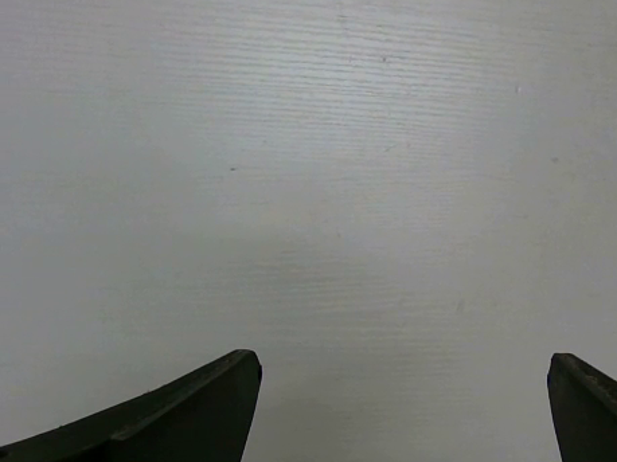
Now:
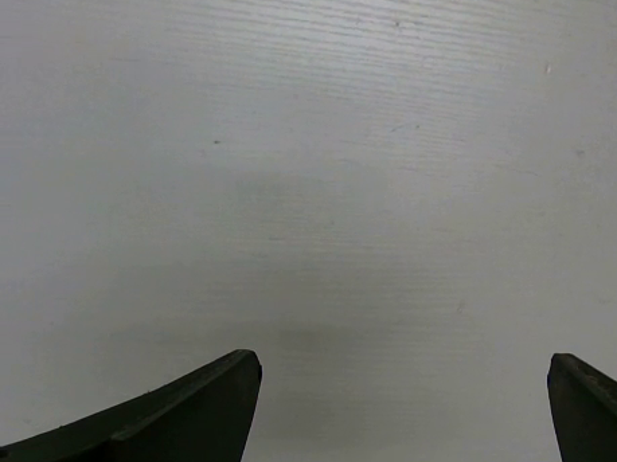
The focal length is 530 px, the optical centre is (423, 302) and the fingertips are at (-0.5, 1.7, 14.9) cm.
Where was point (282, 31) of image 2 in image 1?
[286, 71]
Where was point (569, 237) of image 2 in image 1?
[554, 237]
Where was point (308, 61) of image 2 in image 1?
[309, 95]
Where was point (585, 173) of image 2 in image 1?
[561, 178]
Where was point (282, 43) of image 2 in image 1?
[286, 81]
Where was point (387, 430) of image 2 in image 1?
[398, 435]
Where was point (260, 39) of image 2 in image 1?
[266, 79]
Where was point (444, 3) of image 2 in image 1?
[423, 40]
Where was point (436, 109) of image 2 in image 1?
[423, 129]
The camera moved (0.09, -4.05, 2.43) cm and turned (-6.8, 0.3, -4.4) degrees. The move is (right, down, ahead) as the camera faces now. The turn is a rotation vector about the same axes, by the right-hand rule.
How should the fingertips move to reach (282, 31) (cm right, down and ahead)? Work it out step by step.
Match in image 1: (286, 71)
Lens distortion: small
Without the rotation = (286, 71) rotated by (6.8, -0.3, 4.4) degrees = (296, -20)
Disparity in y = -20 − 31 = -51 px
Pixels from centre = -20 − 302 = -322 px
Depth = (focal length × move down − pixels from centre × move ahead) / disparity = (530 × (-4.05) − (-322) × 2.43) / (-51) = (-2146.5 − (-782.46)) / (-51) = -1364.04 / (-51) = 26.7 cm
Right of the camera ≈ -7.1 cm
Down from the camera ≈ -13.9 cm
Offset = (right, down, depth) − fingertips = (-7.1, -13.9, 26.7) − (-0.5, 1.7, 14.9) = (-6.6, -15.6, 11.8) cm
Would closing now pinch that exact spot? no
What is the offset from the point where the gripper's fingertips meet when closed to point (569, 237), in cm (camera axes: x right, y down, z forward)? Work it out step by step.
Match in image 1: (554, 237)
Lens distortion: small
Without the rotation = (554, 237) rotated by (6.8, -0.3, 4.4) degrees = (561, 183)
Disparity in y = 183 − 237 = -54 px
Pixels from centre = 183 − 302 = -119 px
Depth = (focal length × move down − pixels from centre × move ahead) / disparity = (530 × (-4.05) − (-119) × 2.43) / (-54) = (-2146.5 − (-289.17)) / (-54) = -1857.33 / (-54) = 34.4 cm
Right of the camera = (x − centre x) × depth / focal length = (569 − 423) × 34.4 / 530 = 9.5 cm
Down from the camera = (y − centre y) × depth / focal length = (237 − 302) × 34.4 / 530 = -4.2 cm
Offset = (right, down, depth) − fingertips = (9.5, -4.2, 34.4) − (-0.5, 1.7, 14.9) = (10.0, -5.9, 19.5) cm
Would closing now pinch that exact spot? no
